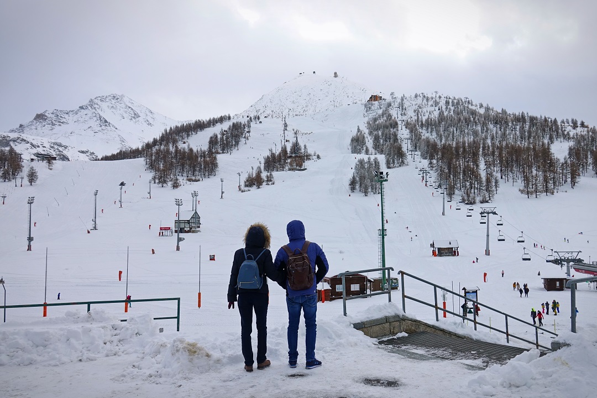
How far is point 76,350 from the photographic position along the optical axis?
5973mm

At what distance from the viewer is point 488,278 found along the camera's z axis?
103ft

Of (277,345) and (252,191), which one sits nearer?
(277,345)

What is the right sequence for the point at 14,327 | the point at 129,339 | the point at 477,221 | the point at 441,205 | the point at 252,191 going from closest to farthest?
the point at 129,339
the point at 14,327
the point at 477,221
the point at 441,205
the point at 252,191

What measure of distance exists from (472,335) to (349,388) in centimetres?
533

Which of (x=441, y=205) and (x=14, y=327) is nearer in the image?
(x=14, y=327)

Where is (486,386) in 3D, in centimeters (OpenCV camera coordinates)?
(200, 200, 410)

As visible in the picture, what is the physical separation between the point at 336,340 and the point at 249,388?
2199mm

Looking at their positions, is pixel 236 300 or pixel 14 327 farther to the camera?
pixel 14 327

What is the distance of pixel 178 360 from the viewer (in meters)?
5.20

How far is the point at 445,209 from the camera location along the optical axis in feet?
212

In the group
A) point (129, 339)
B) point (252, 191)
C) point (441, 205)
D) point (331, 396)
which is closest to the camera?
point (331, 396)

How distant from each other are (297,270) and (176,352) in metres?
2.06

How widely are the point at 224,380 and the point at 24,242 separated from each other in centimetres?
5095

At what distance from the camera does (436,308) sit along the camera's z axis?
8406 millimetres

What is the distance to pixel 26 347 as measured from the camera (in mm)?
5828

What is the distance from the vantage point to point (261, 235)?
5289mm

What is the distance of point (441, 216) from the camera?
5850 cm

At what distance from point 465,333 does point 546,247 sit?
143ft

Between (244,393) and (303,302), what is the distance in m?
1.38

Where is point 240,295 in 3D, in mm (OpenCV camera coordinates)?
(-785, 1311, 5219)

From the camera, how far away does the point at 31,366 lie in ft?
18.0

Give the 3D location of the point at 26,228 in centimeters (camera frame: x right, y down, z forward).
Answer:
(-3669, 391, 5175)
